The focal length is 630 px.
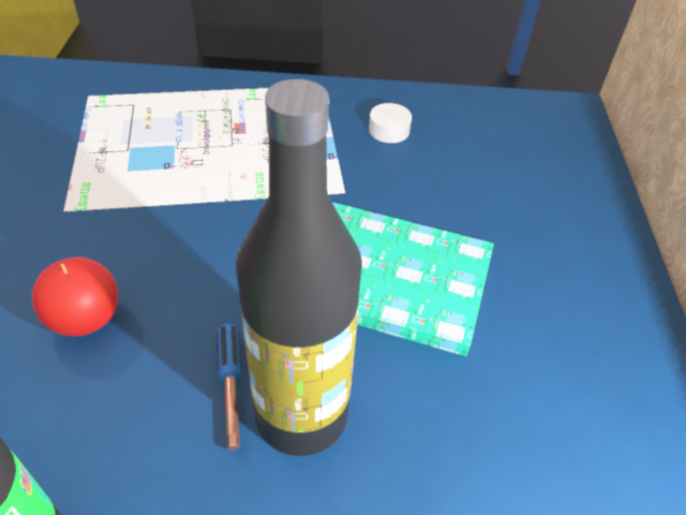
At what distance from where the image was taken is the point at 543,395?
539mm

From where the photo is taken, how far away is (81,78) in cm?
82.6

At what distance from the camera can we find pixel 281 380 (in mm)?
413

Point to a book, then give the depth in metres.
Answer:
(418, 279), 0.596 metres

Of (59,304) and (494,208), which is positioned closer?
(59,304)

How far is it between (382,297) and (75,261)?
268 mm

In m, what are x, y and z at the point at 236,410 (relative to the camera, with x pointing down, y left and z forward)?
(0.121, 0.085, 0.504)

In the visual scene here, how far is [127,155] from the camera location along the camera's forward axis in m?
0.73

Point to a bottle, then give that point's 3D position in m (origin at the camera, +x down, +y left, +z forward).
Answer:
[299,282], at (0.014, 0.024, 0.348)

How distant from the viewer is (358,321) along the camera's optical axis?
22.69 inches

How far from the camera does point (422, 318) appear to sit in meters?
0.57

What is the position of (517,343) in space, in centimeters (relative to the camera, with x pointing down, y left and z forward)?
(7.8, -15.8, 57.3)

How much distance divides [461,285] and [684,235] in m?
0.23

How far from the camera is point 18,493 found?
0.36m

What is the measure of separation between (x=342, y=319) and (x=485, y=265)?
27.1 cm

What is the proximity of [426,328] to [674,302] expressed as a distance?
255 millimetres

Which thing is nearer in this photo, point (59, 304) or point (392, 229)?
point (59, 304)

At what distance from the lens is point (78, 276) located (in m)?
0.53

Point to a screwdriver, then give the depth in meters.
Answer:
[229,378], 0.521 meters

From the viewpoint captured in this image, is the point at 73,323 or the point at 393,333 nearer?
the point at 73,323
